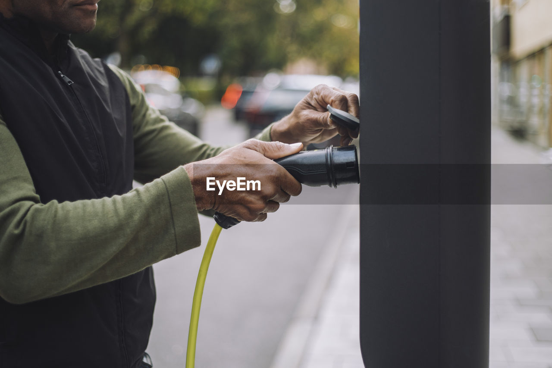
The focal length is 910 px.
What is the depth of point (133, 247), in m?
1.18
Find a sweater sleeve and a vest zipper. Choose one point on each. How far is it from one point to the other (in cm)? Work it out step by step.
Sweater sleeve: at (162, 137), depth ≈ 166.9 cm
Vest zipper: at (92, 127), depth ≈ 135.9 cm
Offset in the image plane ≈ 6.7 cm
Depth offset = 166.9 − 135.9 = 31.0 cm
Distance = √(offset in the image plane² + depth offset²) = √(6.7² + 31.0²) = 31.7 cm
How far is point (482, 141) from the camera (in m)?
1.10
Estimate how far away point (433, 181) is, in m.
1.09
